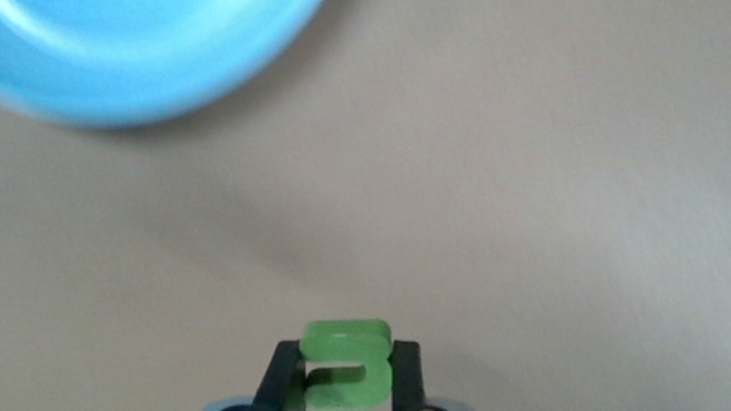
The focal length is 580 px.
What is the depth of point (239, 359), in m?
0.243
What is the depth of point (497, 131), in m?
0.228
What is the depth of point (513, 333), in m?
0.236
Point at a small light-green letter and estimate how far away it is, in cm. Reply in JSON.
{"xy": [347, 361], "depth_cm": 14.9}
